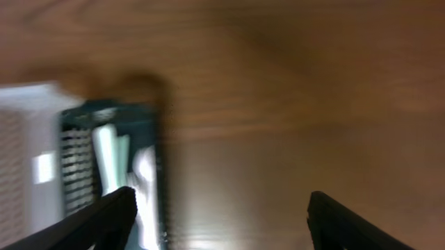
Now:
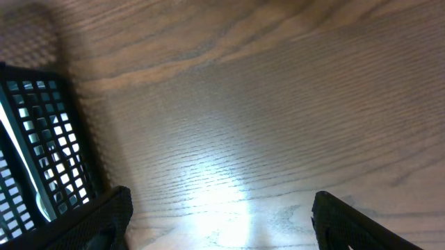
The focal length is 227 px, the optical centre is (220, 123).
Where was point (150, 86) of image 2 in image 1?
[218, 138]
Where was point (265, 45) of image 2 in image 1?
[295, 123]
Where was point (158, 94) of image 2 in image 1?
[223, 144]
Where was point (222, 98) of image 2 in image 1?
[266, 153]
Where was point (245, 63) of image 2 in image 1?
[283, 132]
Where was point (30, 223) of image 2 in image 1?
hidden
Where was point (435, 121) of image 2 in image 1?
[392, 182]
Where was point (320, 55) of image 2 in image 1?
[327, 134]
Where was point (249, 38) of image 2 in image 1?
[287, 118]
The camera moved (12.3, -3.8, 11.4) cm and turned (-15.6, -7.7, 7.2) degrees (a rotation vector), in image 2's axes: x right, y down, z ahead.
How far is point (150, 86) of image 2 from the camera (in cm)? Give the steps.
Match in image 1: (218, 138)
Lens distortion: small
With the camera's turn undone = (218, 138) rotated by (15.6, 7.7, -7.2) degrees = (247, 74)
Parallax in x = 247 - 150 = 97 px
Pixels from centre = 247 - 220 = 27 px
Depth = (focal length * move right - pixels from centre * move ahead) / parallax = (227 * 12.3 - 27 * 11.4) / 97 = (2792.1 - 307.8) / 97 = 2484.3 / 97 = 25.6 cm
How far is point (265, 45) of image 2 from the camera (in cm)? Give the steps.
Match in image 1: (295, 123)
Lens distortion: small
With the camera's turn undone = (295, 123) rotated by (15.6, 7.7, -7.2) degrees = (330, 45)
Parallax in x = 330 - 265 = 65 px
Pixels from centre = 330 - 220 = 110 px
Depth = (focal length * move right - pixels from centre * move ahead) / parallax = (227 * 12.3 - 110 * 11.4) / 65 = (2792.1 - 1254) / 65 = 1538.1 / 65 = 23.7 cm
